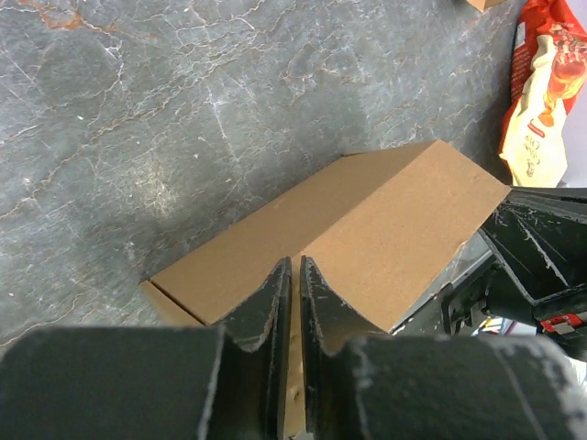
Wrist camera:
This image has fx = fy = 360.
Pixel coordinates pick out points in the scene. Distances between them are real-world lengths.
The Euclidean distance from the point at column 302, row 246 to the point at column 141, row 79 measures 13 cm.
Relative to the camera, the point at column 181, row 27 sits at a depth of 21 cm.
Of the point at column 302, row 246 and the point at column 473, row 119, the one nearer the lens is the point at column 302, row 246.
